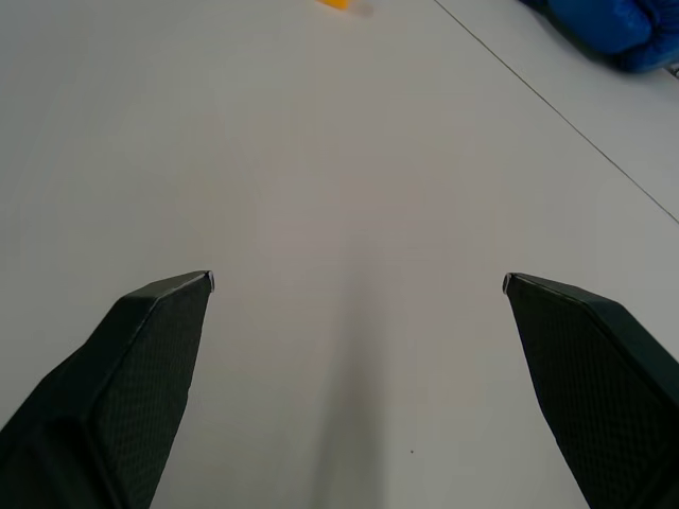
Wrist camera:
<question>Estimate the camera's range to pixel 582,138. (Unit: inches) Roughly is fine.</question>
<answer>I'd say 13 in.</answer>
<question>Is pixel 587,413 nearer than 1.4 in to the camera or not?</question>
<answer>no</answer>
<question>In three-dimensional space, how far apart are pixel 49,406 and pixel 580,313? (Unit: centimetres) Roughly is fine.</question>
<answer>8 cm or so.</answer>
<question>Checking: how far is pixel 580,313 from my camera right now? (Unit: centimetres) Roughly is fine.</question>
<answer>I'd estimate 7 cm.</answer>
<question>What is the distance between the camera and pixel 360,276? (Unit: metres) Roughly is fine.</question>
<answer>It's 0.18 m away.</answer>
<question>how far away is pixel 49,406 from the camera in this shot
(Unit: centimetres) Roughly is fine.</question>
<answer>Approximately 5 cm.</answer>
